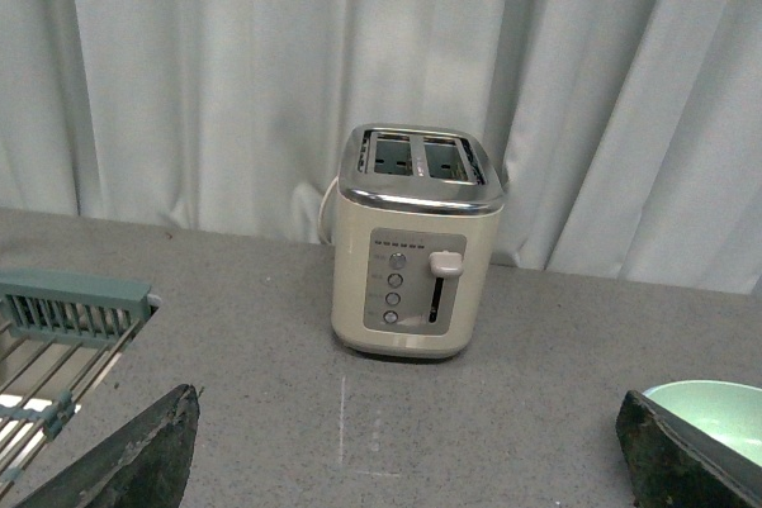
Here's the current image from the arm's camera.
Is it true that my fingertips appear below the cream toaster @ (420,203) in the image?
Yes.

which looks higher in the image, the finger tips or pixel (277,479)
The finger tips are higher in the image.

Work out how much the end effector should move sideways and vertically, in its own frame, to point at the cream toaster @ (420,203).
The alignment correction needed for the cream toaster @ (420,203) in the gripper frame is 4.4 centimeters right and 6.7 centimeters down.

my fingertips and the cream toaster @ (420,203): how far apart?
The fingertips are 34.4 centimeters from the cream toaster @ (420,203).

